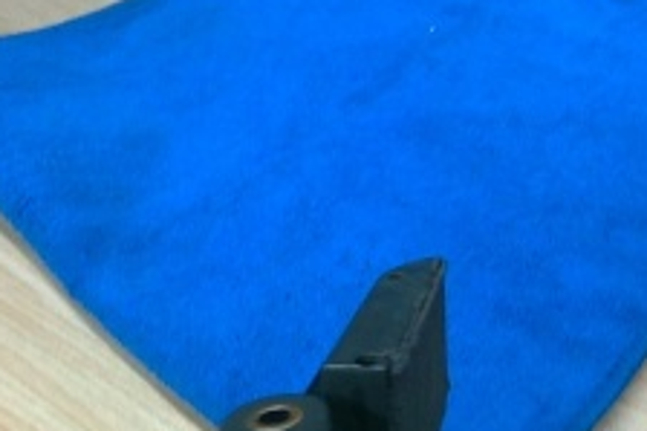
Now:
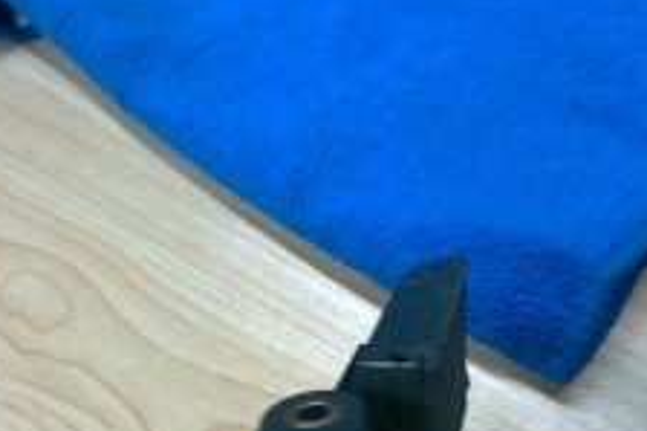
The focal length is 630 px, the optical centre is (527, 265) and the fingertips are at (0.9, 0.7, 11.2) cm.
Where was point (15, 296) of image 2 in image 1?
out of view
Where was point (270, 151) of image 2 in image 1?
[210, 354]
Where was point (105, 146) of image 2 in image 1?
[51, 326]
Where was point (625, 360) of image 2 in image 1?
out of view
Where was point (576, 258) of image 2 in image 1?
out of view
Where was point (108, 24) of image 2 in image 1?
[67, 212]
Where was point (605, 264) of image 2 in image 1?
out of view
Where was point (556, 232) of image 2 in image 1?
out of view
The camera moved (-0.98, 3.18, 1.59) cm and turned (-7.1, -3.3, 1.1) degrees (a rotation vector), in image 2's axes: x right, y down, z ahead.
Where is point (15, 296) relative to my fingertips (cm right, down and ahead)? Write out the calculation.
Same point in image 1: out of view, so can't triangulate
Estimated depth ≈ 15.6 cm
Right of the camera = (x − centre x) × depth ÷ focal length = (15 − 527) × 15.6 ÷ 630 = -12.7 cm
Down from the camera = (y − centre y) × depth ÷ focal length = (296 − 265) × 15.6 ÷ 630 = 0.8 cm
From the fingertips = (right, down, depth) − fingertips = (-12.7, 0.8, 15.6) − (0.9, 0.7, 11.2) = (-13.6, 0.1, 4.4) cm
Between the fingers? no
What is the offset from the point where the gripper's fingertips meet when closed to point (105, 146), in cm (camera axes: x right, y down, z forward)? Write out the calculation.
Same point in image 1: (51, 326)
Lens distortion: small
Without the rotation = (51, 326) rotated by (7.1, 3.3, -1.1) degrees = (108, 255)
Disparity in y = 255 − 146 = 109 px
Pixels from centre = 255 − 265 = -10 px
Depth = (focal length × move down − pixels from centre × move ahead) ÷ disparity = (630 × 3.18 − (-10) × 1.59) ÷ 109 = (2003.4 − (-15.9)) ÷ 109 = 2019.3 ÷ 109 = 18.5 cm
Right of the camera = (x − centre x) × depth ÷ focal length = (105 − 527) × 18.5 ÷ 630 = -12.4 cm
Down from the camera = (y − centre y) × depth ÷ focal length = (146 − 265) × 18.5 ÷ 630 = -3.5 cm
From the fingertips = (right, down, depth) − fingertips = (-12.4, -3.5, 18.5) − (0.9, 0.7, 11.2) = (-13.3, -4.2, 7.3) cm
Between the fingers? no
